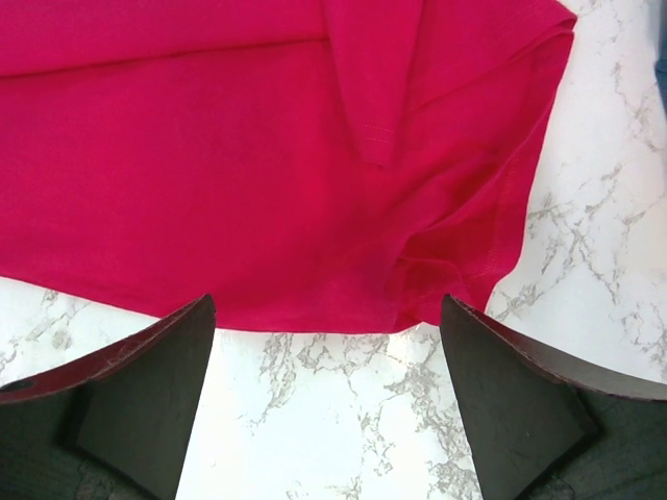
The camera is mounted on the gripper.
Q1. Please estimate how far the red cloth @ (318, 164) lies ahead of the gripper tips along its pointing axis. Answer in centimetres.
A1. 13.4 cm

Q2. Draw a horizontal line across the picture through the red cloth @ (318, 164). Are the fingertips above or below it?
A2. below

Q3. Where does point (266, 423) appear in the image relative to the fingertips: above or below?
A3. below

